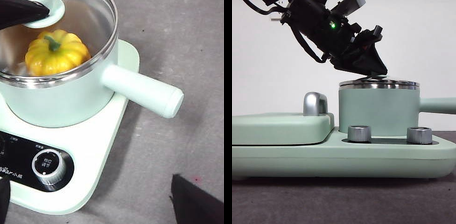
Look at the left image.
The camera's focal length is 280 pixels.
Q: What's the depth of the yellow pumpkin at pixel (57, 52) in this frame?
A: 33.5 cm from the camera.
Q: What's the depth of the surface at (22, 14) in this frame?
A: 25.8 cm from the camera.
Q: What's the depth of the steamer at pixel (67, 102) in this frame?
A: 29.7 cm from the camera.
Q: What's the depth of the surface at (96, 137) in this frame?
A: 32.7 cm from the camera.
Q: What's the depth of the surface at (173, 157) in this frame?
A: 36.9 cm from the camera.
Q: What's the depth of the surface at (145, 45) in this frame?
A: 48.3 cm from the camera.
